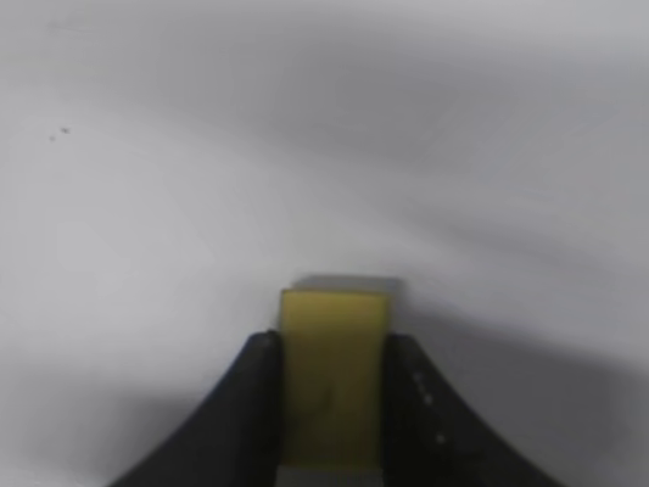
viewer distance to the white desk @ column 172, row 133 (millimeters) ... 130
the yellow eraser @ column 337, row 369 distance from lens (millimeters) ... 117
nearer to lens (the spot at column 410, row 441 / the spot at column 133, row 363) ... spot at column 410, row 441
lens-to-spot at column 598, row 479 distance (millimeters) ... 128
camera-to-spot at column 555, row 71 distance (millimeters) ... 128
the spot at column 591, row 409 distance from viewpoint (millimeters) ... 128
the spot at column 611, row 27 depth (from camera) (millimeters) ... 127
